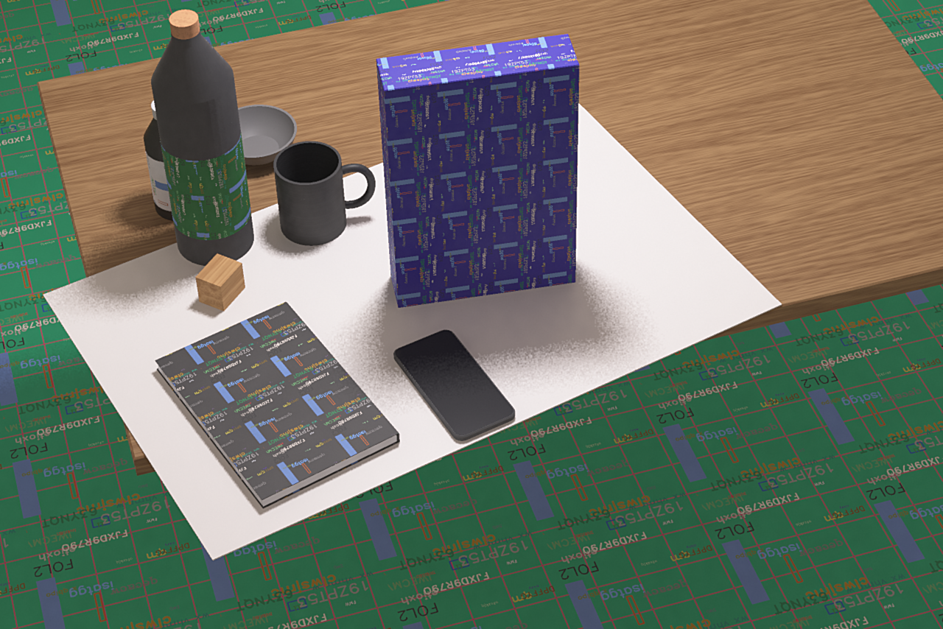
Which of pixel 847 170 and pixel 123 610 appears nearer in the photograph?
pixel 847 170

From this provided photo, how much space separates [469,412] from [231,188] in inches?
14.71

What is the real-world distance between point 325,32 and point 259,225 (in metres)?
0.375

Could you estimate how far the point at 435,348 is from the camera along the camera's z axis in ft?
7.367

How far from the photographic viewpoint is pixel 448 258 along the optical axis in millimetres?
2265

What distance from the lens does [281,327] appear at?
89.20 inches

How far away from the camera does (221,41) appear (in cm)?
381.5

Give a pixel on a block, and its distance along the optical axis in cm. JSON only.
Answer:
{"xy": [220, 282], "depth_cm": 228.4}

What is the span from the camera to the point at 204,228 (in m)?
2.319

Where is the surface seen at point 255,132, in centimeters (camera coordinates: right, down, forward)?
(-26.0, -21.9, 252.0)

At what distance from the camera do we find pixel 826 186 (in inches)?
95.89

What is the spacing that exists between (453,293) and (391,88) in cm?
29.8

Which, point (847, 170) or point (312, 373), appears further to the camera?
point (847, 170)

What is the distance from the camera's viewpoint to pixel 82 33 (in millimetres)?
3842

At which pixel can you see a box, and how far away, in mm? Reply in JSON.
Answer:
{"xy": [480, 168], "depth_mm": 2185}

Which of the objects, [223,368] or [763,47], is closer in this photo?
[223,368]

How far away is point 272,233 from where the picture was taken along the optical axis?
2.396 m

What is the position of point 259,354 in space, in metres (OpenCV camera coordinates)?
(-0.226, 0.043, 2.237)

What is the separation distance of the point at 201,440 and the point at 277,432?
0.081 m
